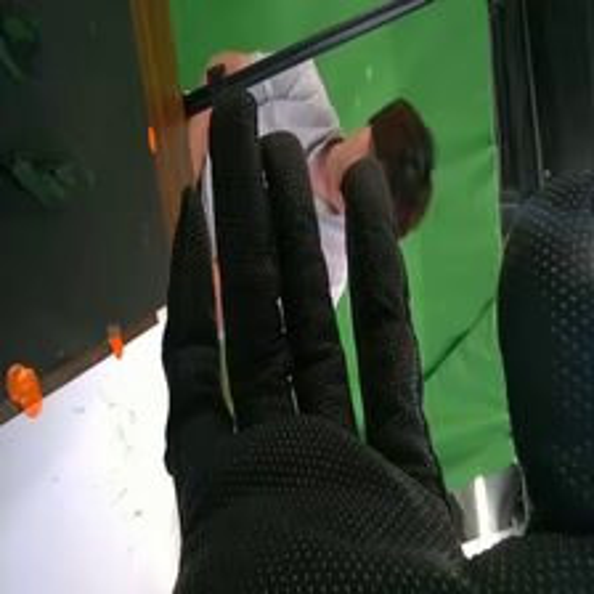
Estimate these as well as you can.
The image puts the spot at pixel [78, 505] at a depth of 19 centimeters.
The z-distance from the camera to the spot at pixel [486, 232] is 129 centimeters.
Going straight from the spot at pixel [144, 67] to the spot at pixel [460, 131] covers 126 centimeters.
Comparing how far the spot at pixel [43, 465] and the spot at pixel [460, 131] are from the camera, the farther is the spot at pixel [460, 131].
